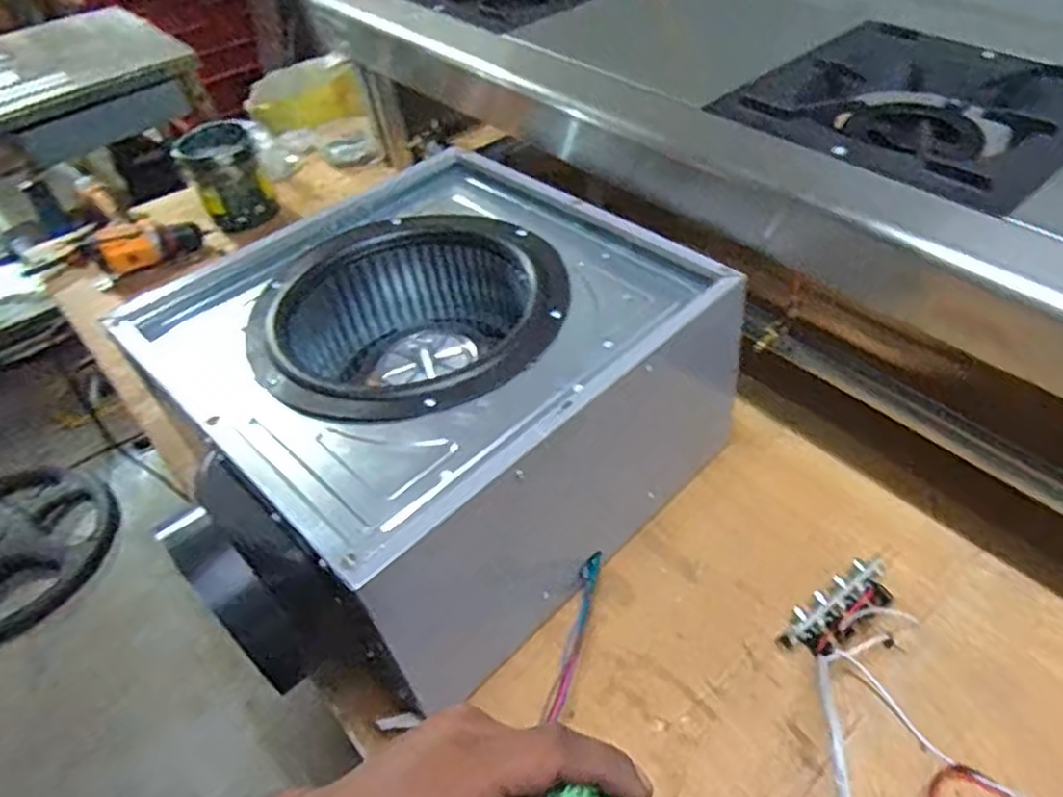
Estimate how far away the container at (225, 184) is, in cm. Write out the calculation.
Opposite edges: (202, 124), (254, 228)
Physical size ~ 18.3 cm
Apparent size = sqrt((254 - 202)**2 + (228 - 124)**2) = 116 px
Focal length ~ 730 px
Depth = focal length * physical size / apparent size = 730 * 18.3 / 116 = 115.2 cm
